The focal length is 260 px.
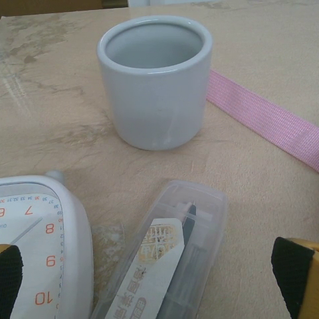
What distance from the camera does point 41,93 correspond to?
26.1 centimetres

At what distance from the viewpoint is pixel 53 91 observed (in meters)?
0.263

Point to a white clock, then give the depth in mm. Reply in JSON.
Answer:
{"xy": [33, 263], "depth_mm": 123}

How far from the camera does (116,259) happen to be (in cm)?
15.5

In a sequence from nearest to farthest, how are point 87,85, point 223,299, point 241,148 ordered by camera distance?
point 223,299, point 241,148, point 87,85

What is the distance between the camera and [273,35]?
0.308 metres

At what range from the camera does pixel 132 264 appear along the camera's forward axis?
13.6cm

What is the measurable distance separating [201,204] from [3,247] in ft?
0.394

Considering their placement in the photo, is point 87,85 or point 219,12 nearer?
point 87,85

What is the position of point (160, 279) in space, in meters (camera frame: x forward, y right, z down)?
(0.133, 0.001, 0.061)

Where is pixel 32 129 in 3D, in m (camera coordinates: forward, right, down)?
(0.228, -0.116, -0.028)

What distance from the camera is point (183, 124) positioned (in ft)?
0.616

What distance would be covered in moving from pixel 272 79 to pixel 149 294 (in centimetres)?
22.3

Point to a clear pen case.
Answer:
(165, 259)

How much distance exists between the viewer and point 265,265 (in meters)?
0.151

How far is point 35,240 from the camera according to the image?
128 mm

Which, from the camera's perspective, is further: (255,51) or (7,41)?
(7,41)

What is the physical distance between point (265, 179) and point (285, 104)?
0.281ft

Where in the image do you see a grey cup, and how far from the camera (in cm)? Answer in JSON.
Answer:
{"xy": [154, 79], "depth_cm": 15.1}

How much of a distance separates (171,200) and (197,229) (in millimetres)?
25
